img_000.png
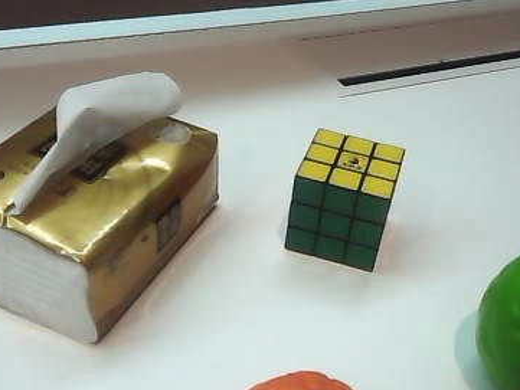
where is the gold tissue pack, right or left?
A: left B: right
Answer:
A
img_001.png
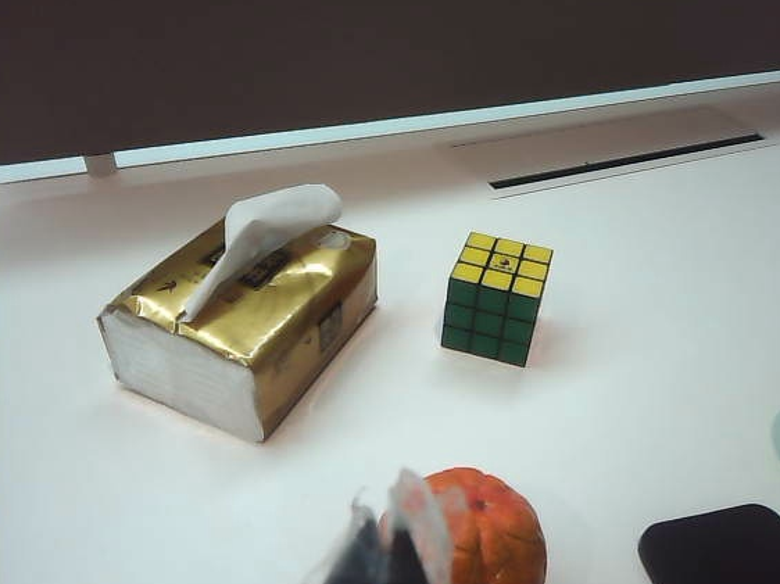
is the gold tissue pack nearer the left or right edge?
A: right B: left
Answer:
B
